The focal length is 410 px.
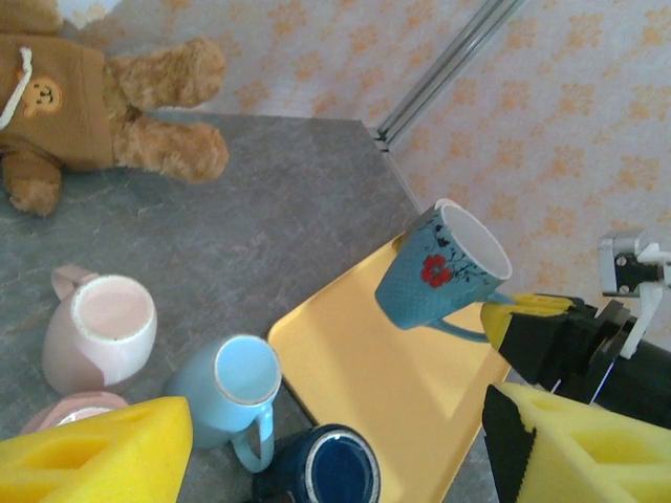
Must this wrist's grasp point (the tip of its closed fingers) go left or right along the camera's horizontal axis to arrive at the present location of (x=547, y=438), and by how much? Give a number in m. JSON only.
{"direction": "right", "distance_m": 0.034}

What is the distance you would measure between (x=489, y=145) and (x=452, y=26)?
209mm

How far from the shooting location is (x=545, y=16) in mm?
633

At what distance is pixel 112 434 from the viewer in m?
0.072

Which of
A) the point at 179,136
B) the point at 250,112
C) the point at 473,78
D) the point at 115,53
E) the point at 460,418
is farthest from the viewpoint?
the point at 473,78

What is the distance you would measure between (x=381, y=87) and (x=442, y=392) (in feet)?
1.739

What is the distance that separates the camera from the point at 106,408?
0.248 m

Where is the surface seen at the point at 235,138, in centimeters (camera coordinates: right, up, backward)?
(-13.8, 16.4, -59.6)

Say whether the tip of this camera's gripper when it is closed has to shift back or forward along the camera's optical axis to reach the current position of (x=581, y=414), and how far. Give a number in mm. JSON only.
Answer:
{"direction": "back", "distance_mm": 20}

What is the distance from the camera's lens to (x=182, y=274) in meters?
0.444

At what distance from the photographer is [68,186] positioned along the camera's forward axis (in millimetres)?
426

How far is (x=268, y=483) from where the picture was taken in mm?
346

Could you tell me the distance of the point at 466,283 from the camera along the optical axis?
12.69 inches

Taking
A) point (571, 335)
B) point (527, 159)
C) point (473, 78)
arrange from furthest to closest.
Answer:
point (473, 78) > point (527, 159) > point (571, 335)

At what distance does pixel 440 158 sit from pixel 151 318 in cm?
65.6

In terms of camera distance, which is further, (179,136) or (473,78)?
(473,78)

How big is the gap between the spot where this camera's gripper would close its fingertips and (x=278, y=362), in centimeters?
25.1

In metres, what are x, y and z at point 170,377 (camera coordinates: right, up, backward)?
(-0.150, -0.117, -0.383)

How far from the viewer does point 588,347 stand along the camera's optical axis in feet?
0.935

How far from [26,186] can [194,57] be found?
0.193 m

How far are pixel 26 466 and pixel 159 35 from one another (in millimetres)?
511

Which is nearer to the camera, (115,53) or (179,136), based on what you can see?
(179,136)

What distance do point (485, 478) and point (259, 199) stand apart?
46.6 centimetres

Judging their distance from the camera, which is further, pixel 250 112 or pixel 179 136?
pixel 250 112

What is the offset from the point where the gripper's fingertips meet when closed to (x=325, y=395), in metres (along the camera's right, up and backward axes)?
(-0.007, -0.124, -0.364)

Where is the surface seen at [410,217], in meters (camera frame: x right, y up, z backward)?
(0.142, 0.062, -0.731)

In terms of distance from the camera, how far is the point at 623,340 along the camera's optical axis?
0.272 metres
